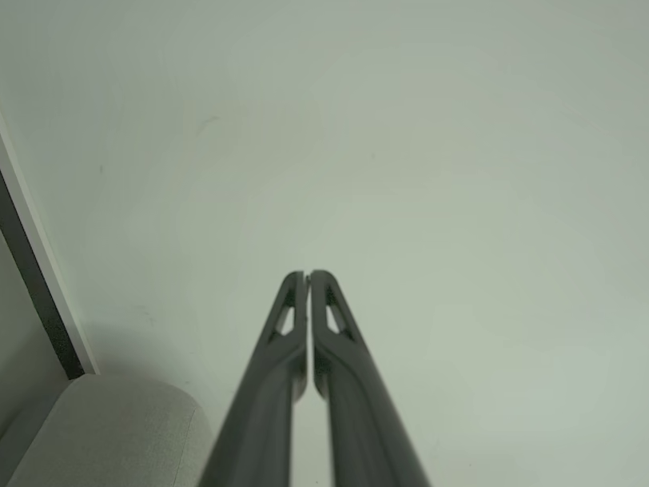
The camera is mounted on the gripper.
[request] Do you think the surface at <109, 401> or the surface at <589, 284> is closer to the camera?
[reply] surface at <109, 401>
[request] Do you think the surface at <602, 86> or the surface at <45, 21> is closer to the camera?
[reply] surface at <45, 21>
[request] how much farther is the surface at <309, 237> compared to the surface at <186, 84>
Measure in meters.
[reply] 0.135
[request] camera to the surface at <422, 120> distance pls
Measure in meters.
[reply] 0.578
